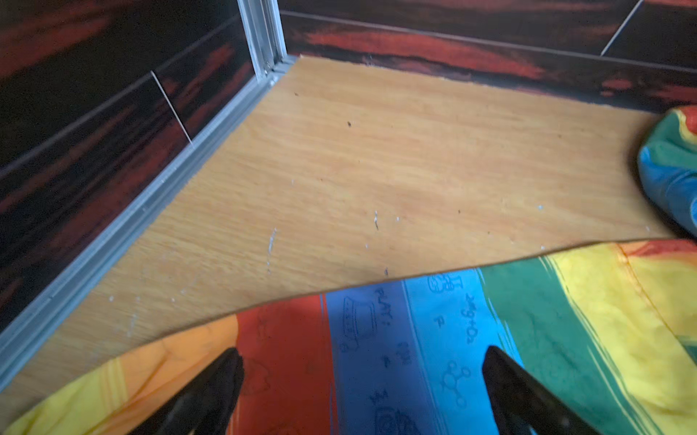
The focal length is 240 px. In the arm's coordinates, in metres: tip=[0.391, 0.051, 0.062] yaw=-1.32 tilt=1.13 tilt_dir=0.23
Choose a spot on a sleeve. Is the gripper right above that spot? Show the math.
Sleeve: at (376, 339)
Where the gripper would land: (346, 375)
Gap right in the image ≈ 0.018 m
Gap up in the image ≈ 0.018 m
Image right, in the arm's axes = (cos(yaw), sin(yaw)) = (cos(-1.32), sin(-1.32)) = (0.248, -0.969)
Image up, in the arm's axes = (-sin(yaw), cos(yaw)) = (0.969, 0.248)
Move = gap right × image right + gap up × image up = 0.018 × (0.248, -0.969) + 0.018 × (0.969, 0.248) = (0.022, -0.013) m
New position = tip + move = (0.391, 0.051) + (0.022, -0.013) = (0.413, 0.038) m
Distance to move = √(0.022² + (-0.013)²) = 0.026 m
Lined up (within 0.02 m)? 0.026 ≥ 0.02, so no
